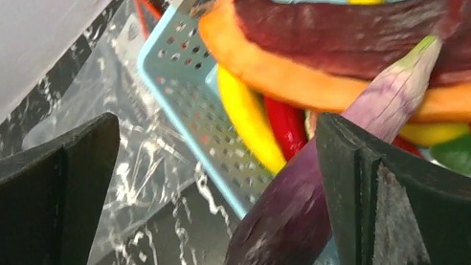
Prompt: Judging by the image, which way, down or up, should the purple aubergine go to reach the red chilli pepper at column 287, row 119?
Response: up

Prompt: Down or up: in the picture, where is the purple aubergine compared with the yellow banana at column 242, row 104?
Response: down

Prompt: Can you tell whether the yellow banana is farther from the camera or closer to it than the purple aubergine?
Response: farther

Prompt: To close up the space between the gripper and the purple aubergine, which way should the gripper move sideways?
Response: right

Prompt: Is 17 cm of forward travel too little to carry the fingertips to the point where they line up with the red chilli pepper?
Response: No

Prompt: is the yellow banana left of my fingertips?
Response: No

